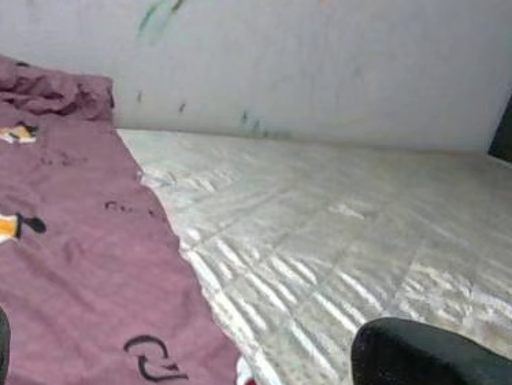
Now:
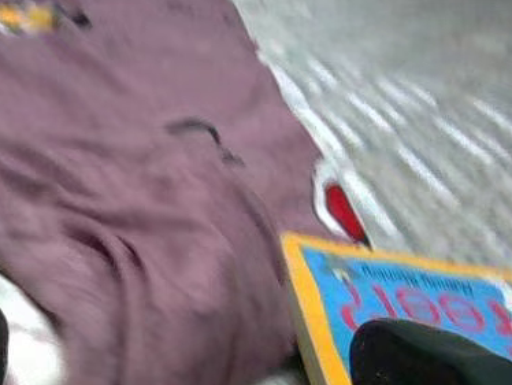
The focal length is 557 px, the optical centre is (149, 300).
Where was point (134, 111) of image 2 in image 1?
[103, 330]
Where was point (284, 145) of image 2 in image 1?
[212, 353]
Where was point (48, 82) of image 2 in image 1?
[32, 305]
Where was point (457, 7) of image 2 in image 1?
[324, 174]
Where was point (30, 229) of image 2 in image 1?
out of view
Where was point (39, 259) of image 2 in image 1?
out of view
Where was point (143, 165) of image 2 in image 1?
out of view
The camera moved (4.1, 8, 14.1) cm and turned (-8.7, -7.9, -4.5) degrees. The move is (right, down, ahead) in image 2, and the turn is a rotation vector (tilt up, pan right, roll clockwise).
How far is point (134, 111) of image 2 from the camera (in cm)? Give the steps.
In image 1: (103, 330)
Lens distortion: small
Without the rotation = (103, 330) rotated by (8.7, 7.9, 4.5) degrees = (181, 245)
Disparity in y = 245 - 111 = 134 px
Pixels from centre = 245 - 300 = -55 px
Depth = (focal length * move down - pixels from centre * move ahead) / disparity = (557 * 8 - (-55) * 14.1) / 134 = (4456 - (-775.5)) / 134 = 5231.5 / 134 = 39.0 cm
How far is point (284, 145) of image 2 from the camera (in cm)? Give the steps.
In image 1: (212, 353)
Lens distortion: small
Without the rotation = (212, 353) rotated by (8.7, 7.9, 4.5) degrees = (290, 276)
Disparity in y = 276 - 145 = 131 px
Pixels from centre = 276 - 300 = -24 px
Depth = (focal length * move down - pixels from centre * move ahead) / disparity = (557 * 8 - (-24) * 14.1) / 131 = (4456 - (-338.4)) / 131 = 4794.4 / 131 = 36.6 cm
